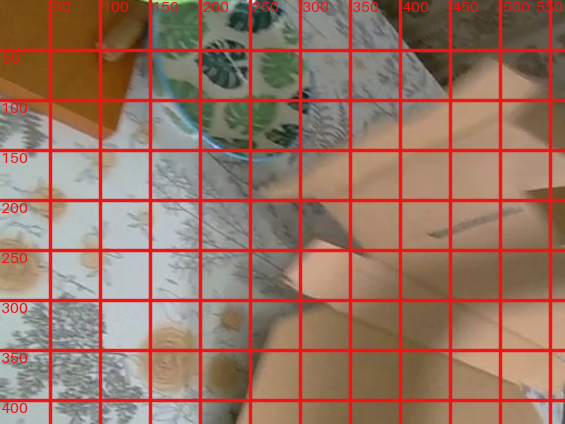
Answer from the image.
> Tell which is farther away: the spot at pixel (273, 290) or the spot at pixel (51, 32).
spot at pixel (273, 290)
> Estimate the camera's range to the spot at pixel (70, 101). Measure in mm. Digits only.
328
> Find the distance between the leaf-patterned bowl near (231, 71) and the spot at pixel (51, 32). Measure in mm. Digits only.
124
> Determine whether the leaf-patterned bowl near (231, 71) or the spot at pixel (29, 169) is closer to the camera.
spot at pixel (29, 169)
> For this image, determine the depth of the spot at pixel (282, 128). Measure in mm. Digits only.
394
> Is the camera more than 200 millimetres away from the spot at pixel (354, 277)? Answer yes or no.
Yes
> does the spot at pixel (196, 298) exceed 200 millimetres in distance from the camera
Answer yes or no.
Yes
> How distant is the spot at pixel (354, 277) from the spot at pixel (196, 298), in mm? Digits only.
107
